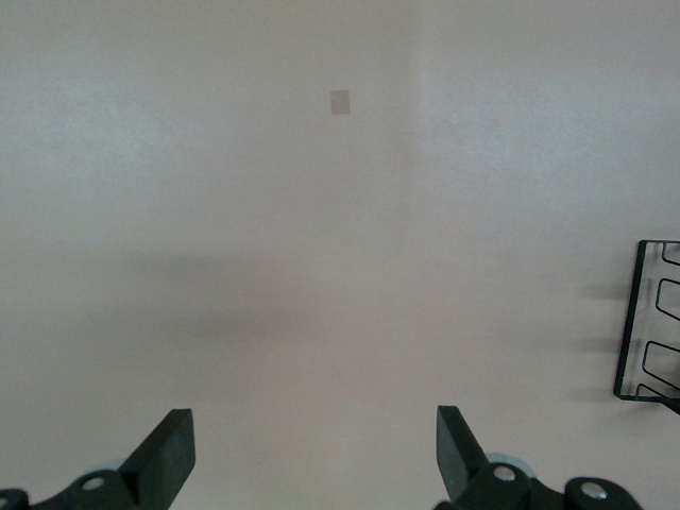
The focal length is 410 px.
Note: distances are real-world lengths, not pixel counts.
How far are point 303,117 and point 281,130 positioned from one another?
0.03 meters

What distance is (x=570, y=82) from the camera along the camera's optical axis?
51.3 centimetres

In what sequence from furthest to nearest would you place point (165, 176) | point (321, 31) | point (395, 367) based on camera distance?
point (395, 367), point (165, 176), point (321, 31)

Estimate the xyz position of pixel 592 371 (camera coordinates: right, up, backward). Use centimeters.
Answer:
(35.2, -15.8, -57.7)

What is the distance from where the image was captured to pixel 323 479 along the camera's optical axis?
0.61 metres

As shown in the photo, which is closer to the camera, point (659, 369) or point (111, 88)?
point (111, 88)

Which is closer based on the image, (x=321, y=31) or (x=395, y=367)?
(x=321, y=31)

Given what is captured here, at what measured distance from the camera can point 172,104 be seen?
0.53 meters

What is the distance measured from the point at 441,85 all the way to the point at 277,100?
0.683 feet

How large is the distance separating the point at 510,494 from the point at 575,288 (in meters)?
0.54

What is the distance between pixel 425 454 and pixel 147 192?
54.1 centimetres

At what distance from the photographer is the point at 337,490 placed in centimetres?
61.8

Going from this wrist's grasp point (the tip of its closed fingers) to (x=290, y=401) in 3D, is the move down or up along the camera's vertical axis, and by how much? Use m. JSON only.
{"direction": "down", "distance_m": 0.142}

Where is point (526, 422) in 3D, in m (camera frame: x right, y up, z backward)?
(0.265, -0.236, -0.592)

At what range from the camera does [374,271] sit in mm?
560

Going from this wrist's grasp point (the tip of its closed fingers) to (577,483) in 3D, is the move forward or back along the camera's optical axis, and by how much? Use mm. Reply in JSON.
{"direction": "back", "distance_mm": 65}

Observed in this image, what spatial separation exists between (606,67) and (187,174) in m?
0.55

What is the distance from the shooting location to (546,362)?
0.58m

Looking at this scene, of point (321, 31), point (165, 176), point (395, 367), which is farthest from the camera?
point (395, 367)

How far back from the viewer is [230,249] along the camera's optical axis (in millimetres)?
559

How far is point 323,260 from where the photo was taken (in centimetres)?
55.9

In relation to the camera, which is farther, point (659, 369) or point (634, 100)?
point (659, 369)

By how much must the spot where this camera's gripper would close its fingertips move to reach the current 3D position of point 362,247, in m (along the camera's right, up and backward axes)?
(0.037, 0.079, -0.390)

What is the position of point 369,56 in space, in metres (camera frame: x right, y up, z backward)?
(0.032, 0.254, -0.513)

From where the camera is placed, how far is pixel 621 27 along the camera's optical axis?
1.642 ft

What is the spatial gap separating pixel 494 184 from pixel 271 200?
0.29 m

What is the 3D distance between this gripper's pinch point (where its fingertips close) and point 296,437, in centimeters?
48.6
